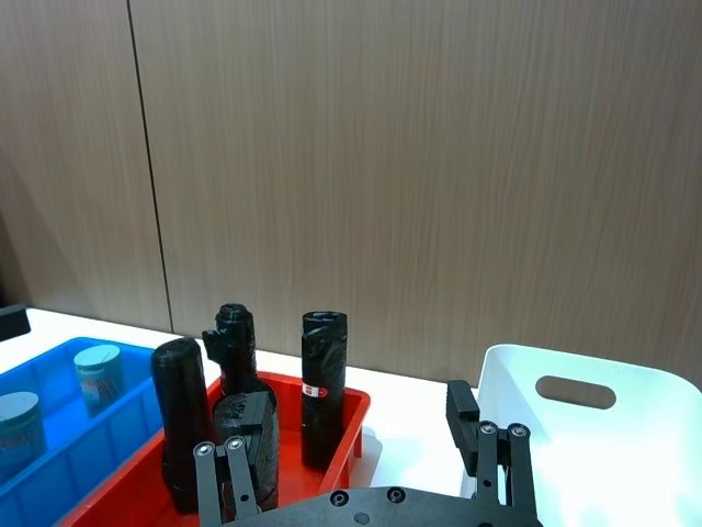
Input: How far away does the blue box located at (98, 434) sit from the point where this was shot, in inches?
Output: 16.5 in
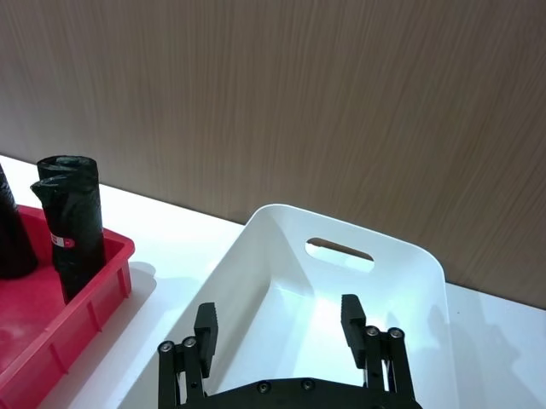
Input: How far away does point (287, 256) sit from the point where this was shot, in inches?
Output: 15.9 in
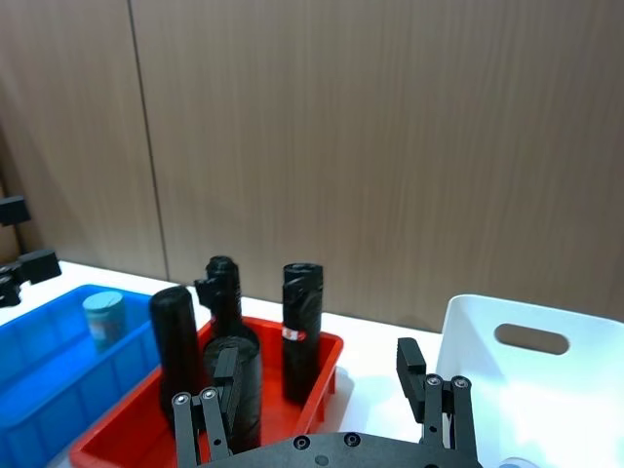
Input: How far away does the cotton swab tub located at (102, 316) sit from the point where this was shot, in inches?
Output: 19.8 in
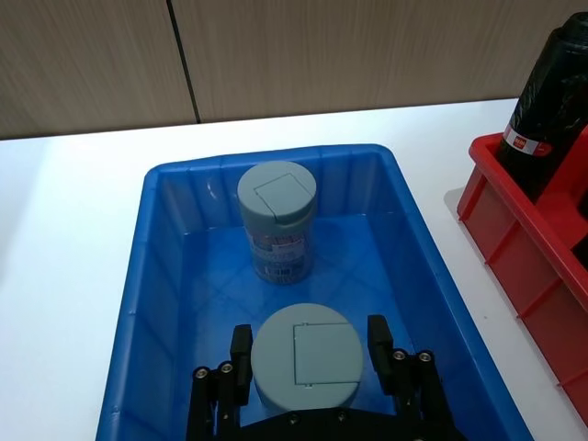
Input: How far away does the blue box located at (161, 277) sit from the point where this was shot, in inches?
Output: 8.7 in
